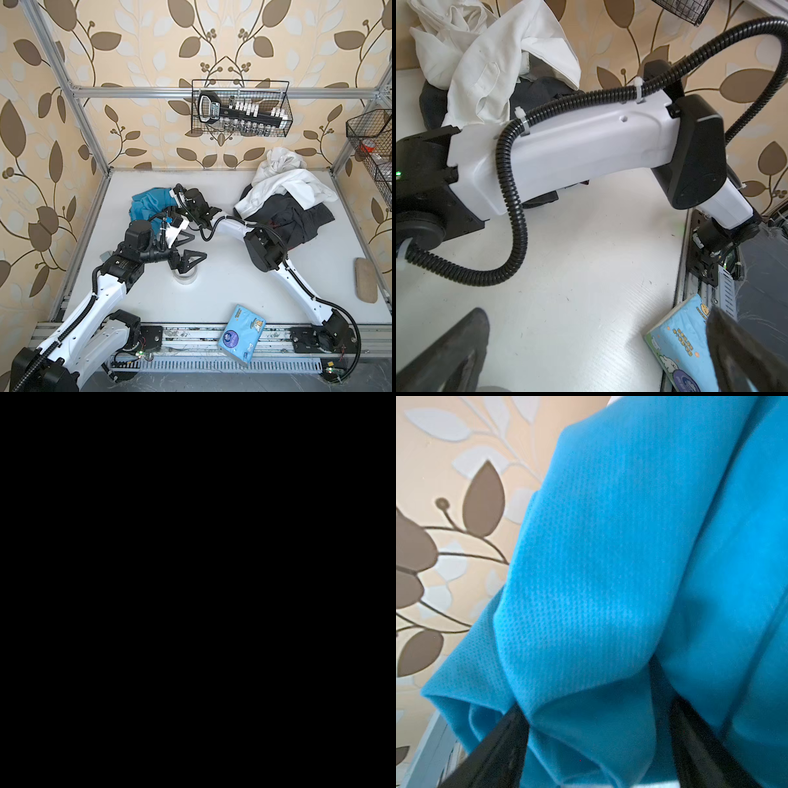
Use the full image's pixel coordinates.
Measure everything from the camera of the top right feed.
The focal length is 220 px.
Prompt: How far must I push the gripper forward so the fingertips line up with the blue tissue pack at (679, 346)? [m] Round it.
Response: Estimated 0.10m.

Prompt: In the camera's picture, would you move the gripper up or down to point at the blue tissue pack at (679, 346)?
Response: Move the hand down.

Prompt: For alignment with the blue tissue pack at (679, 346), is a left correction of the hand required? Answer yes or no.
Response: no

